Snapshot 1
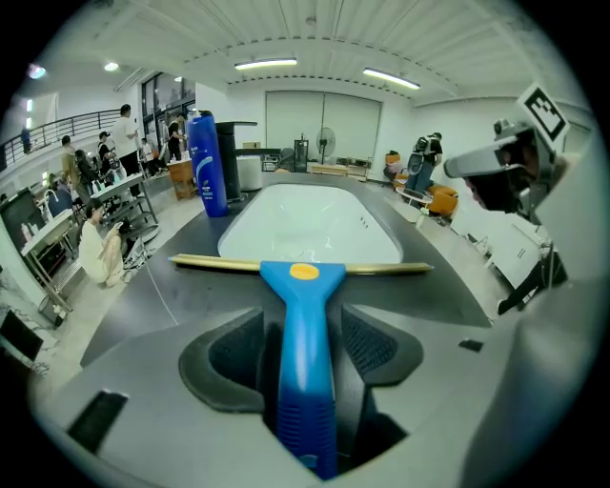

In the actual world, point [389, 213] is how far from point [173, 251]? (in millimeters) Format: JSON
{"estimate_mm": 459}
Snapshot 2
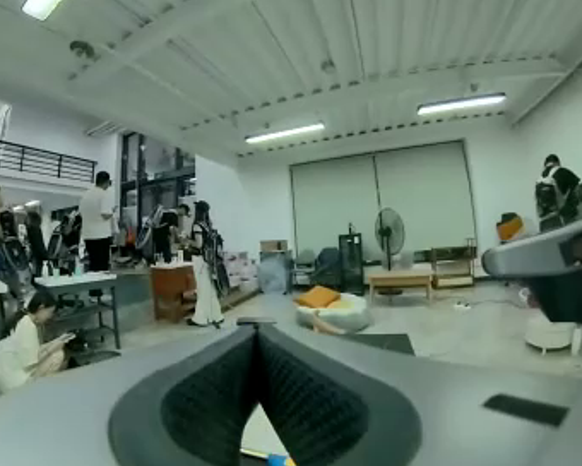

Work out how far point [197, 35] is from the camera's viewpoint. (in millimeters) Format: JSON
{"estimate_mm": 1783}
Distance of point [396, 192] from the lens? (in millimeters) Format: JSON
{"estimate_mm": 4838}
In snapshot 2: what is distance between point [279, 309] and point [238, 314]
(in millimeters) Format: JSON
{"estimate_mm": 625}
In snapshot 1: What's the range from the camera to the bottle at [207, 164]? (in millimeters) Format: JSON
{"estimate_mm": 205}
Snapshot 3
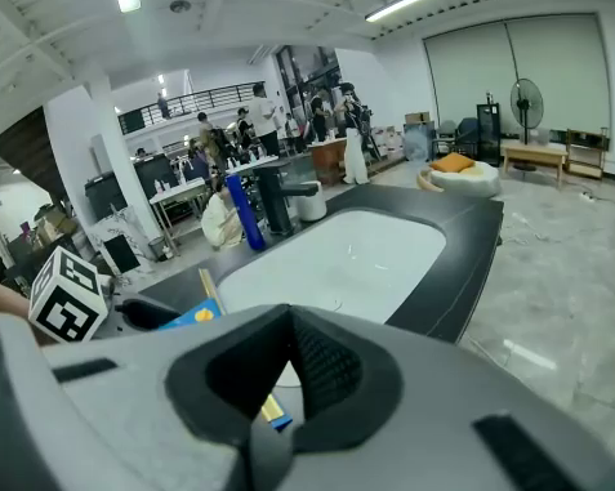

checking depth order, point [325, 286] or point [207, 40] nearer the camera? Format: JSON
{"estimate": "point [325, 286]"}
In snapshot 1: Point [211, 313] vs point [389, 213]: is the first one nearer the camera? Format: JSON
{"estimate": true}
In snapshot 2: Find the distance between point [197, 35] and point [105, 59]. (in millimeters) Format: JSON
{"estimate_mm": 907}
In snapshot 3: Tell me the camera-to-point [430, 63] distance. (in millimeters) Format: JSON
{"estimate_mm": 2632}
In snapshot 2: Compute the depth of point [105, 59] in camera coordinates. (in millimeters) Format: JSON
{"estimate_mm": 1657}
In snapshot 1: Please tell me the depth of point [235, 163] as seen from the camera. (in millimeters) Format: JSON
{"estimate_mm": 293}
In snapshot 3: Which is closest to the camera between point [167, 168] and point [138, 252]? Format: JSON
{"estimate": "point [138, 252]"}
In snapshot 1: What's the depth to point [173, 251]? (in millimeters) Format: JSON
{"estimate_mm": 180}
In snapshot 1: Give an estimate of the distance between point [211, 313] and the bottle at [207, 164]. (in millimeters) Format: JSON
{"estimate_mm": 234}
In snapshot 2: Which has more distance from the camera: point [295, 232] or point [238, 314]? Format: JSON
{"estimate": "point [295, 232]"}
